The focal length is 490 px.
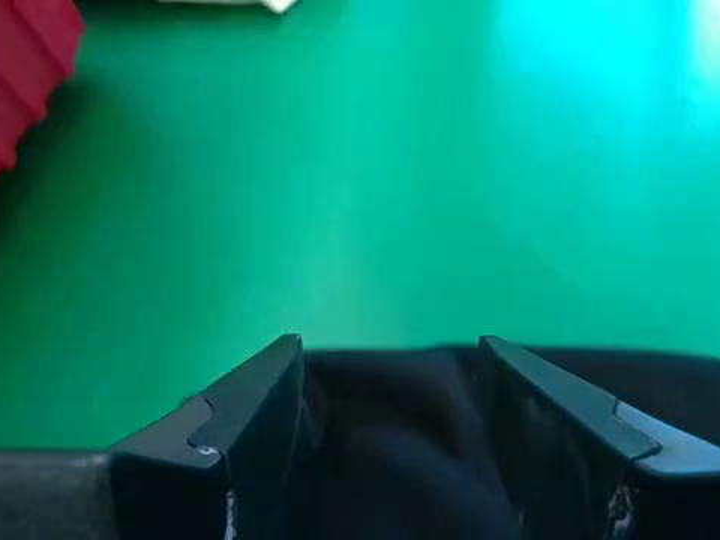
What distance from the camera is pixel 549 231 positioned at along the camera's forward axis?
0.765 ft

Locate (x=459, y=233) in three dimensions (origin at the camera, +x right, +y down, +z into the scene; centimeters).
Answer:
(4.7, -1.8, 23.6)

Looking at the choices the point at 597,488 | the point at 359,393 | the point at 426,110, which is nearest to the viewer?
the point at 597,488

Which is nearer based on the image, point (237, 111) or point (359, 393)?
point (359, 393)

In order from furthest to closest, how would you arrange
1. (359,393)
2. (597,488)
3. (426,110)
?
(426,110) → (359,393) → (597,488)

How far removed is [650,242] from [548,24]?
0.149 metres

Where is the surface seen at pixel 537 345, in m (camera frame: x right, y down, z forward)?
(0.075, 0.032, 0.210)

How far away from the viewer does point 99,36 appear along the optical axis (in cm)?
32.1

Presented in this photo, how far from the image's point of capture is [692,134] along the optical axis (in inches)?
9.88

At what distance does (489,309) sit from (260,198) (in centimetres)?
12.7

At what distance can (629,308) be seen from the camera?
215 mm

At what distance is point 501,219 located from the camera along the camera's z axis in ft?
0.779

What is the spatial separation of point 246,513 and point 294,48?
0.956ft

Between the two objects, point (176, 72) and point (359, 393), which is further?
point (176, 72)

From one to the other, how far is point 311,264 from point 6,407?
0.513ft

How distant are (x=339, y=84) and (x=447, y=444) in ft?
0.676

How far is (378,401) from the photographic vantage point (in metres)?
0.195

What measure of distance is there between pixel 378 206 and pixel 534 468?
0.588ft

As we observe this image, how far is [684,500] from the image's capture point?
0.050m

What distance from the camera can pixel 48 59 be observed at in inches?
9.96

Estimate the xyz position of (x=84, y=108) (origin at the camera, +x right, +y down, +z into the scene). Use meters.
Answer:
(-0.172, -0.101, 0.292)

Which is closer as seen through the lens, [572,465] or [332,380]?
[572,465]

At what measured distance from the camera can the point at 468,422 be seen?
0.603ft
